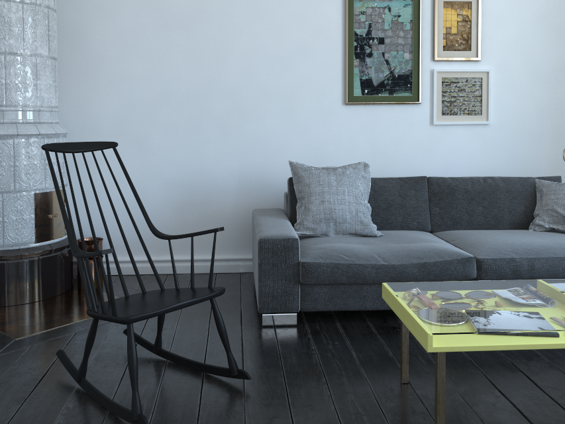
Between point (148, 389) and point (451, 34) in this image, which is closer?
point (148, 389)

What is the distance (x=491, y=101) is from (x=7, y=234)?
11.1ft

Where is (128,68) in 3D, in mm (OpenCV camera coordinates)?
(-1093, -1012, 4026)

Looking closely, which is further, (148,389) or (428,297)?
(428,297)

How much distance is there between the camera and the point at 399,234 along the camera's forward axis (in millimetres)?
3675

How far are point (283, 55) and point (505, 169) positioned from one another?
6.09 feet

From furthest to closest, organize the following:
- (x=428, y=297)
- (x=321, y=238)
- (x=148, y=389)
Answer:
1. (x=428, y=297)
2. (x=321, y=238)
3. (x=148, y=389)

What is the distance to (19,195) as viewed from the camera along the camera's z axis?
11.4 ft

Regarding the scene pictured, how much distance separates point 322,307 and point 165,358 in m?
0.88

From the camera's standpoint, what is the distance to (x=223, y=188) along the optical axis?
13.8ft

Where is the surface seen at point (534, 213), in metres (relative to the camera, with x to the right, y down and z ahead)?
(1.66, 0.01, 3.91)

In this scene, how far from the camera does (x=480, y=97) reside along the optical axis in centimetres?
426

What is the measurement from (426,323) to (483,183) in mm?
7123

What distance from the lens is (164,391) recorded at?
2.47 metres

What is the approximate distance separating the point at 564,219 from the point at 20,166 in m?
3.38

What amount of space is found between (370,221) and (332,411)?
1.50 meters

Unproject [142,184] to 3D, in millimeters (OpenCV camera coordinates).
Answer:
(-1004, -197, 4161)

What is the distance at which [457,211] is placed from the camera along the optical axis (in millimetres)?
3926

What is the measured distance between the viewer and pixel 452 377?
2614 millimetres

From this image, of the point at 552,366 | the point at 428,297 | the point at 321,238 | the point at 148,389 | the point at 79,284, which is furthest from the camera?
the point at 428,297

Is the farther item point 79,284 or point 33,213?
point 79,284

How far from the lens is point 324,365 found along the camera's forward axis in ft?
8.95

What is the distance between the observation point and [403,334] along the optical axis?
99.0 inches
